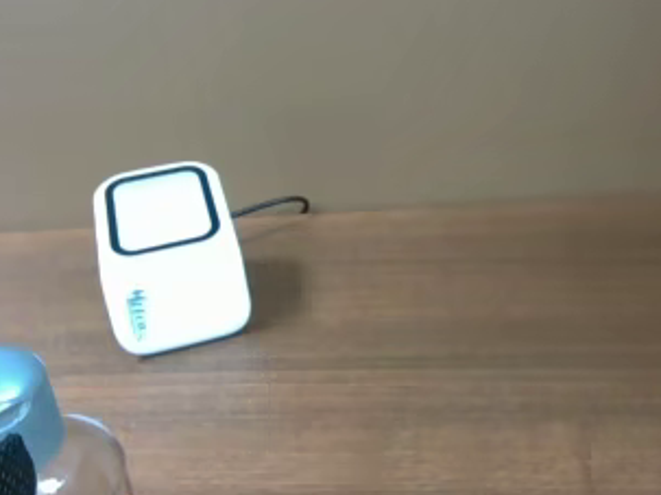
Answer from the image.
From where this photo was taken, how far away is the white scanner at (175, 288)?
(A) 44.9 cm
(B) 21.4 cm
(A)
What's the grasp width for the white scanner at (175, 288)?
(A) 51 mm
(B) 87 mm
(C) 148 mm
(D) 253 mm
(B)
